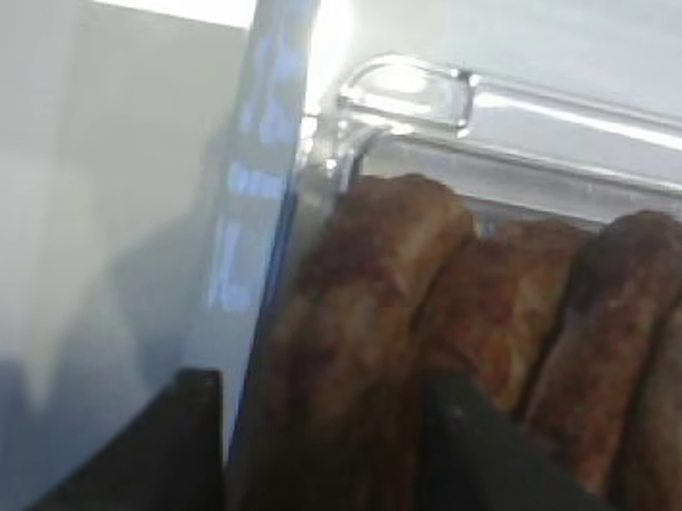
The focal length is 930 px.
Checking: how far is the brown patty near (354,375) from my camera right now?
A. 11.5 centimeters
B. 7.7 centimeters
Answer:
A
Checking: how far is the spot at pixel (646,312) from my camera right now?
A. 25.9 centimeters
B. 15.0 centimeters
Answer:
B
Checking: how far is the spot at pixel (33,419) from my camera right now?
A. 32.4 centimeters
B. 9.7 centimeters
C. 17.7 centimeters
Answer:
C
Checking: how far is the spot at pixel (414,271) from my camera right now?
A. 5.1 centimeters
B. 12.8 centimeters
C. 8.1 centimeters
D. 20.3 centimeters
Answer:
B
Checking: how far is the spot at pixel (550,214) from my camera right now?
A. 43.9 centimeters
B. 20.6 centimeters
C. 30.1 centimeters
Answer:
B
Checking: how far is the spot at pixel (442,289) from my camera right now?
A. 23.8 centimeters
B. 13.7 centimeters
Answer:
B
